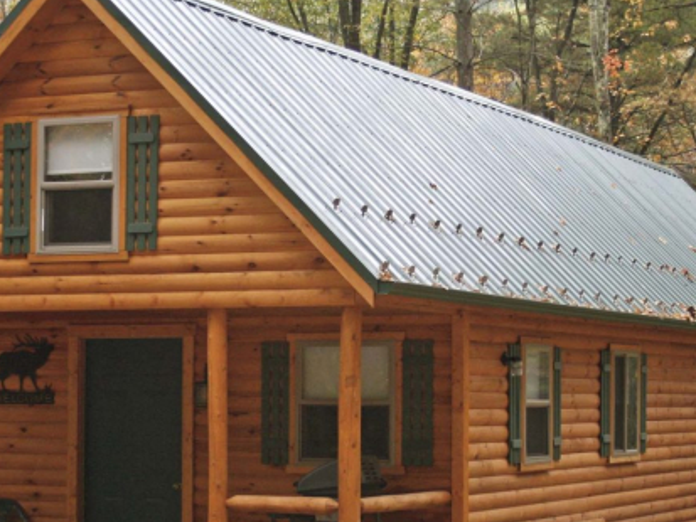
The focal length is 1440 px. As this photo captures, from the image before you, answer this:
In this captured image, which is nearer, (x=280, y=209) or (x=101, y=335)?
(x=280, y=209)

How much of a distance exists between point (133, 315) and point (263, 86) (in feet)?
8.14

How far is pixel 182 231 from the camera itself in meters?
11.4

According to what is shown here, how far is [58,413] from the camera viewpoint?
44.4ft

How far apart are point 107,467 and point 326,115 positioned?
12.6 ft

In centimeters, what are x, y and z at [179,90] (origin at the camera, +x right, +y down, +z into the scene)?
(-130, -131, 1113)

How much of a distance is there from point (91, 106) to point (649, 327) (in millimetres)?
7007

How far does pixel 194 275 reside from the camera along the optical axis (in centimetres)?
1136

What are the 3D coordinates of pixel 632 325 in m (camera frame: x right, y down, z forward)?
(3.05, 0.70, 15.44)

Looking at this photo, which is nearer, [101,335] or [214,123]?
[214,123]

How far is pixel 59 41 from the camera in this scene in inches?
472

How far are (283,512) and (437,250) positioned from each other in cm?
251

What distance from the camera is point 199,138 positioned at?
11.5 metres

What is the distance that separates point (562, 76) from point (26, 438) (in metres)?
22.3

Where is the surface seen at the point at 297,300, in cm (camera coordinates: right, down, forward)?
(-38, 30, 1092)

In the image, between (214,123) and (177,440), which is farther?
(177,440)

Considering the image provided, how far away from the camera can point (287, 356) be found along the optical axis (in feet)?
41.7

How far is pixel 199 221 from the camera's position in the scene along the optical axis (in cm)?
1139

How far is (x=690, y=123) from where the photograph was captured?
3281 cm

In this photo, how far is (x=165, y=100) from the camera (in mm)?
11605

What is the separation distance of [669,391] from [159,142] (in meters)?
7.72
